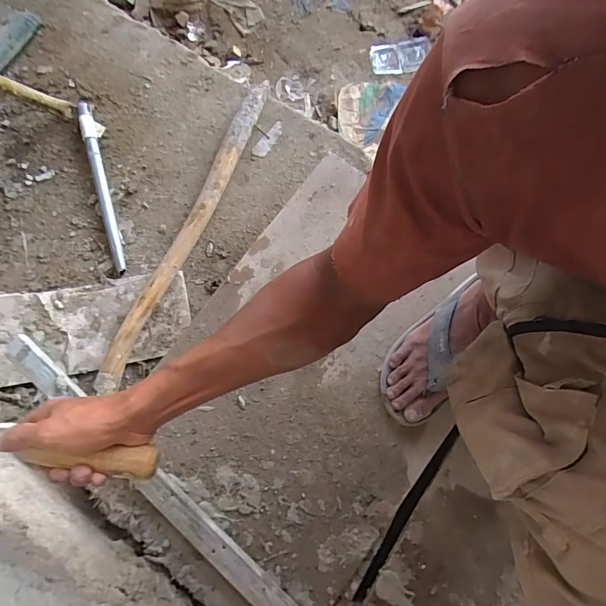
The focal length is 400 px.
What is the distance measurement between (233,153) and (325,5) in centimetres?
65.0

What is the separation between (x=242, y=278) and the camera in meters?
0.643

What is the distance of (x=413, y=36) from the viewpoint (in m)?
1.040

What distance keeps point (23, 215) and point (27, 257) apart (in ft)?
0.267

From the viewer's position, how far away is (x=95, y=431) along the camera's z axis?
0.373 meters

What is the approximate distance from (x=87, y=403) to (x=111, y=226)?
44.3cm

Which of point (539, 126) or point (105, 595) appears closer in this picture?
point (539, 126)

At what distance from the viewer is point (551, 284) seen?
0.308 m

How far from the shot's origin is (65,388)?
587mm

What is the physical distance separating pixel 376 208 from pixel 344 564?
0.517 meters

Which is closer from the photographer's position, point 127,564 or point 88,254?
point 127,564

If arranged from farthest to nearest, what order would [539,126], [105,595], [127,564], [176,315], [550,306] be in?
[176,315] → [127,564] → [105,595] → [550,306] → [539,126]

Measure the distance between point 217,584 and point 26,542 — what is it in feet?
0.816

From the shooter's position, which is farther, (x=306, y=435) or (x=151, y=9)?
(x=151, y=9)

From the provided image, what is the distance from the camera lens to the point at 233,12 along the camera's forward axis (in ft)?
3.502

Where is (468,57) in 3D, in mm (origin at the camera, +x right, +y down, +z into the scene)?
(73, -109, 179)

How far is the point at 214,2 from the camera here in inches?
42.10

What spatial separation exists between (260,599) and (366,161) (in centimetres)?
71.8

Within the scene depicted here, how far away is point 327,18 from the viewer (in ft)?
3.500

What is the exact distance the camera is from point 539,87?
0.534ft

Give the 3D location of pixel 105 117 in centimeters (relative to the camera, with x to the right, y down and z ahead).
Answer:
(-37.9, -35.7, 77.6)

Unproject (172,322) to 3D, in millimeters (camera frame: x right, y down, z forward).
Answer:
(-227, 35, 701)

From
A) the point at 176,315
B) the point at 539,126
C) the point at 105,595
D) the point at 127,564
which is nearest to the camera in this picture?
the point at 539,126
